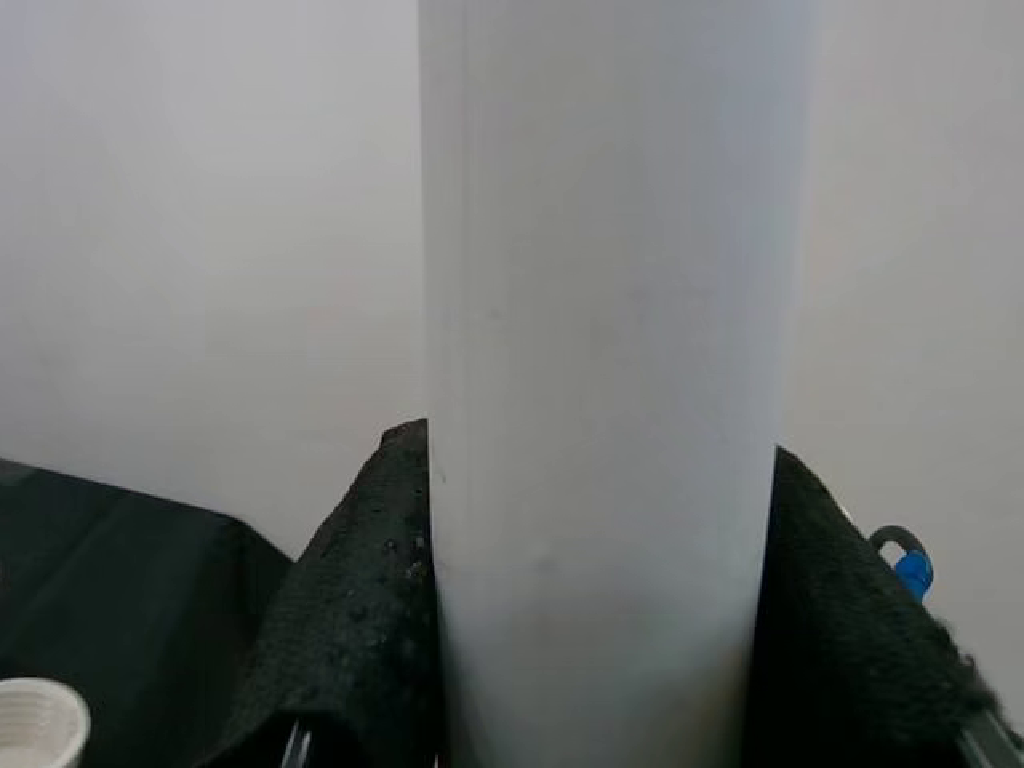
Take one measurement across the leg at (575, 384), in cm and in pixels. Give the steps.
True size ~ 3.3 cm
Opposite edges: (431, 384), (778, 384)
Apparent size = 778 - 431 = 347 px
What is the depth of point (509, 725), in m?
0.063
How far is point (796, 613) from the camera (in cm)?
6.2
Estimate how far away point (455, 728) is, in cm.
6.7
